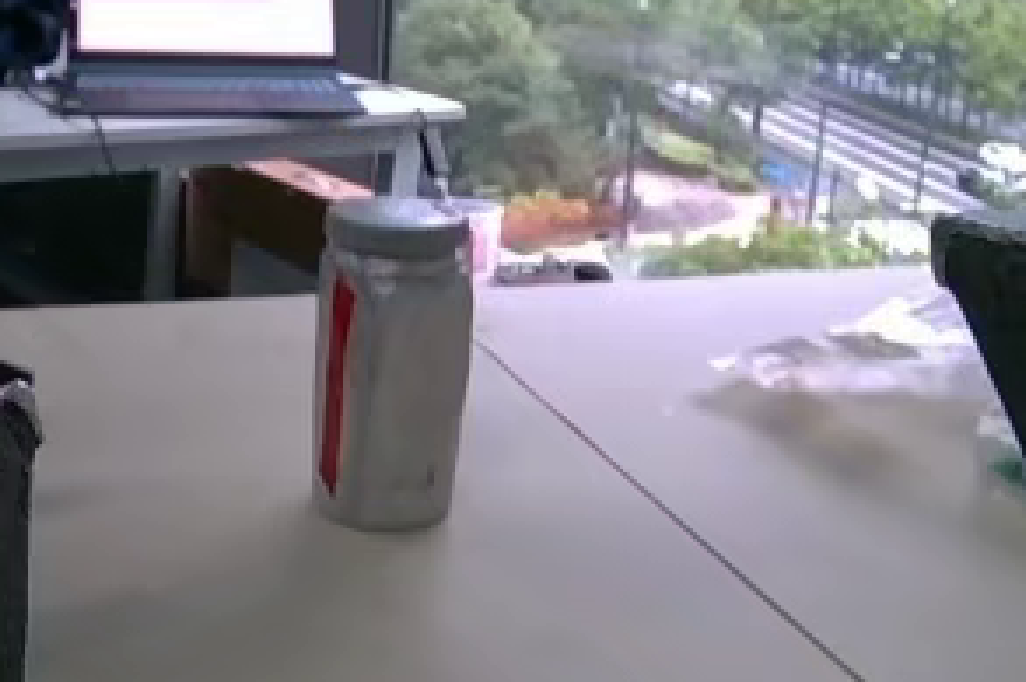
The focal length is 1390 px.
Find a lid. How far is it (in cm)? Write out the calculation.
Position in the image: (414, 232)
Endpoints: (327, 223), (466, 234)
Size in pixels = √((466 − 327)² + (234 − 223)²) = 139 px
Actual size ≈ 4.6 cm
Depth = focal length × actual size / size in pixels = 1390 × 4.6 / 139 = 46.0 cm
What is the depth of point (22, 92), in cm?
172.9
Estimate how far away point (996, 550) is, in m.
0.48
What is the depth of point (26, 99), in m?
1.68
